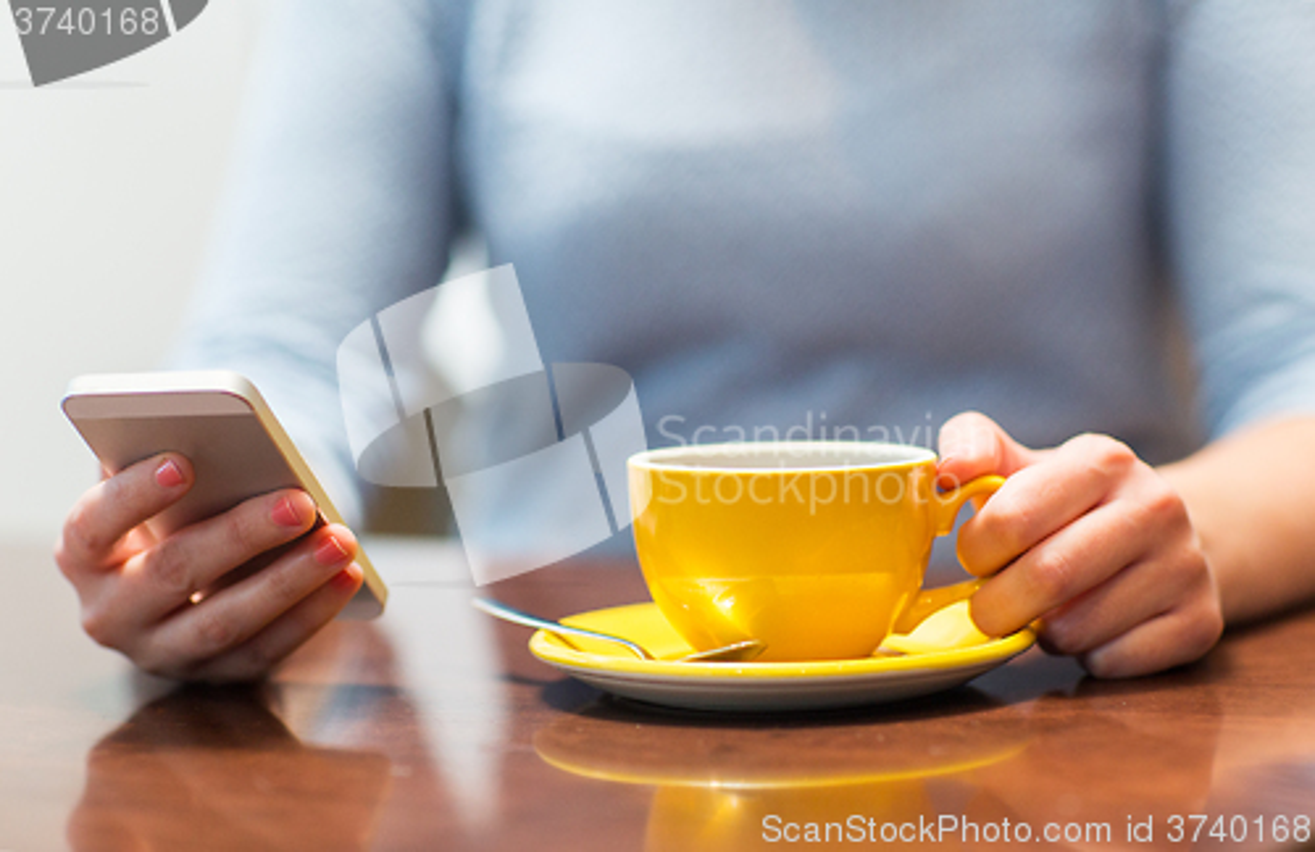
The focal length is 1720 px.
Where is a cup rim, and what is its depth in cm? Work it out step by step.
Location: (779, 445)
Endpoints: (629, 458), (934, 456)
Size in the image = √((934 − 629)² + (458 − 456)²) = 305 px
Real size ≈ 10.0 cm
Distance = focal length × real size ÷ size in the image = 1720 × 10.0 ÷ 305 = 56.4 cm
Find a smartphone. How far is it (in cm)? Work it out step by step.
Location: (209, 443)
Endpoints: (80, 377), (387, 592)
Size in the image = √((387 − 80)² + (592 − 377)²) = 375 px
Real size ≈ 11.6 cm
Distance = focal length × real size ÷ size in the image = 1720 × 11.6 ÷ 375 = 53.2 cm
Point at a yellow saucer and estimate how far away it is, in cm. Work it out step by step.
Location: (771, 682)
Endpoints: (535, 656), (1024, 650)
Size in the image = √((1024 − 535)² + (656 − 650)²) = 489 px
Real size ≈ 14.1 cm
Distance = focal length × real size ÷ size in the image = 1720 × 14.1 ÷ 489 = 49.6 cm
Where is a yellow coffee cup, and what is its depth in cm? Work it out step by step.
Location: (792, 543)
Endpoints: (635, 540), (979, 582)
Size in the image = √((979 − 635)² + (582 − 540)²) = 347 px
Real size ≈ 10.7 cm
Distance = focal length × real size ÷ size in the image = 1720 × 10.7 ÷ 347 = 53.0 cm
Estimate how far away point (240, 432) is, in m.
0.528
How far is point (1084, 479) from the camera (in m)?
0.546
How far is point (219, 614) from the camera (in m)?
0.568
